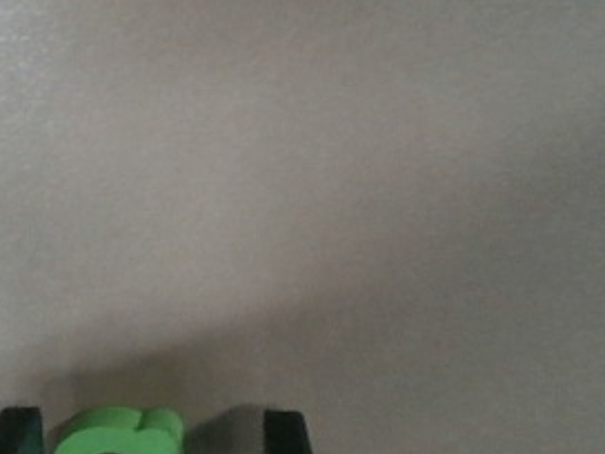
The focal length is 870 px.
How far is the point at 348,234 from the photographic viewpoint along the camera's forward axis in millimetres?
159

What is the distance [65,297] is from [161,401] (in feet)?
0.089

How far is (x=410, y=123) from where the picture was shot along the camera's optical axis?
155 mm

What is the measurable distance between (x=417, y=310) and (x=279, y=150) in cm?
4.0

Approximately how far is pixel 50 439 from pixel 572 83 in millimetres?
117

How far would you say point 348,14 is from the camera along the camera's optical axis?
14.9 centimetres

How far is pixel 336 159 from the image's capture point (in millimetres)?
155

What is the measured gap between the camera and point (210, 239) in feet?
0.515

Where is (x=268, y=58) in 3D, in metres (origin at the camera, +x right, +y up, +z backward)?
(-0.006, 0.029, -0.149)

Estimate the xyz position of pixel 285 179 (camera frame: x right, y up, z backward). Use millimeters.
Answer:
(-3, 9, -155)

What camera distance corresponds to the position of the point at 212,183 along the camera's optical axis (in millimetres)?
154

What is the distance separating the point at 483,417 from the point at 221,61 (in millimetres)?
84

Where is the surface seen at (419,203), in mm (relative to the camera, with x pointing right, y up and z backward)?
(21, 4, -159)

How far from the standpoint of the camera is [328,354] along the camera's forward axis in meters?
0.165

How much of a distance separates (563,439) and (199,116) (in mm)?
93

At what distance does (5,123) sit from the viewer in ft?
0.485

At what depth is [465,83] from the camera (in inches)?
6.07

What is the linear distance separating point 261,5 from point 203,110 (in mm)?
21
